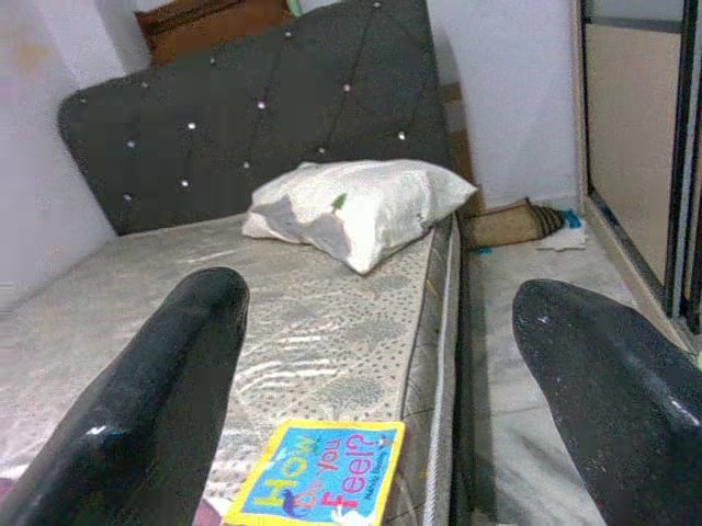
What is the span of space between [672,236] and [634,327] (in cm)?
109.9

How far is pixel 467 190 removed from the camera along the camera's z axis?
43.90 inches

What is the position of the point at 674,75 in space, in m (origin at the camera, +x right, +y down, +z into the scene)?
(0.631, -0.368, 0.878)

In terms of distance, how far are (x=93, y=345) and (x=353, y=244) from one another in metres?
0.649

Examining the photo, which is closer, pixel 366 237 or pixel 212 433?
pixel 212 433

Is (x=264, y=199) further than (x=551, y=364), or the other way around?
(x=264, y=199)

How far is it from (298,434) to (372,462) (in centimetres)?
12.6

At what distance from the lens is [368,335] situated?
774 mm

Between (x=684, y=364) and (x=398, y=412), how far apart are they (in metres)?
0.574

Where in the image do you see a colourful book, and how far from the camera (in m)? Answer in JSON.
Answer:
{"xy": [323, 472], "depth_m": 0.535}

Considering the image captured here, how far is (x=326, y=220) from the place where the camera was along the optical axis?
108.0 centimetres

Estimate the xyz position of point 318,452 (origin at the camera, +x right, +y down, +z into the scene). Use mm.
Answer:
(-45, 243, 568)

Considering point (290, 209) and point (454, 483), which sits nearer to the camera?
point (454, 483)

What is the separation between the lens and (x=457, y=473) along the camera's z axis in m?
0.766

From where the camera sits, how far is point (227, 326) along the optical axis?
0.090 meters

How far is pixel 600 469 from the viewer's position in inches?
2.93

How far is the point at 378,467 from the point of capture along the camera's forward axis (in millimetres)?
519

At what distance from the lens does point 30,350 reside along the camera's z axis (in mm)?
1124
